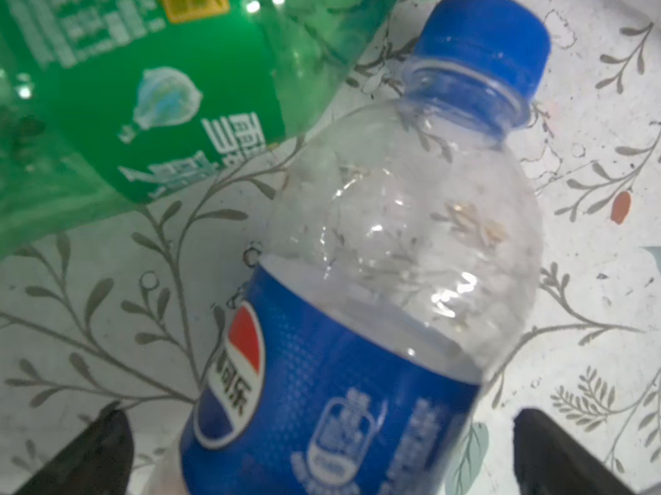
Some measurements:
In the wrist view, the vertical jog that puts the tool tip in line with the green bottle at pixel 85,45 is 7.8 centimeters up.
